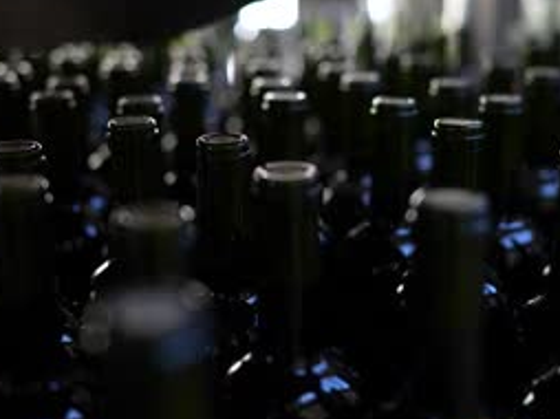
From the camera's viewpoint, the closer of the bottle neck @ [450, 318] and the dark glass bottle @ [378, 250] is the bottle neck.
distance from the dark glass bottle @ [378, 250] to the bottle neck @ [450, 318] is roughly 25 cm
